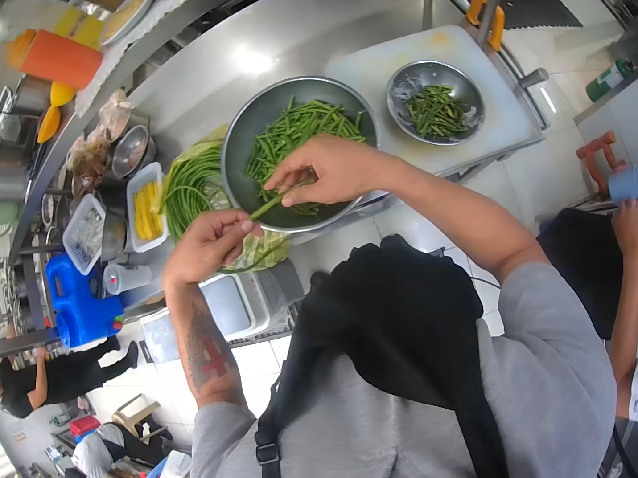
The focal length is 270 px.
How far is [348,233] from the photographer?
52.38 inches

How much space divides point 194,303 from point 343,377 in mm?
227

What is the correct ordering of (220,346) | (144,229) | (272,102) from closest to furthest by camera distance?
(220,346), (272,102), (144,229)

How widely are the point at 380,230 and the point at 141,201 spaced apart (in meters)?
1.09

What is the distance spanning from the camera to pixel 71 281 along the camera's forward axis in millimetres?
592

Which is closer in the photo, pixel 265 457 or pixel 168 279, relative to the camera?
pixel 265 457

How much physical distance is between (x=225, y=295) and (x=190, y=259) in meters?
0.64

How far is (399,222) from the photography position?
1.42 meters

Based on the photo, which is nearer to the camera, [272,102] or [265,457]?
[265,457]

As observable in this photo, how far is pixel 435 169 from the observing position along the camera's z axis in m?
0.54

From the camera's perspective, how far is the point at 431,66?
1.403 feet

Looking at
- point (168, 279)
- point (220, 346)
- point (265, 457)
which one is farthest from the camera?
point (220, 346)

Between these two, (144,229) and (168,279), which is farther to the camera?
(144,229)

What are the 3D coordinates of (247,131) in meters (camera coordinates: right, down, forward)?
(-0.154, -0.237, 0.551)

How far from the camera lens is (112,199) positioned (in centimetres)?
67.1

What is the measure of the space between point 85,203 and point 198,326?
1.999 ft

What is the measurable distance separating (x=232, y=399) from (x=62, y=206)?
1.08 meters

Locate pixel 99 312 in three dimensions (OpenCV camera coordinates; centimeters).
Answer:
(-71.0, 22.6, 64.8)

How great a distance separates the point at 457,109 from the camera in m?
0.45

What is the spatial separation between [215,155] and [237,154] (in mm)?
103

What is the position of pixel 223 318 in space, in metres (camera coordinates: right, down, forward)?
(-0.334, 0.277, 0.886)

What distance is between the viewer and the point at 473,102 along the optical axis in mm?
426

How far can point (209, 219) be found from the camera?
32.4cm
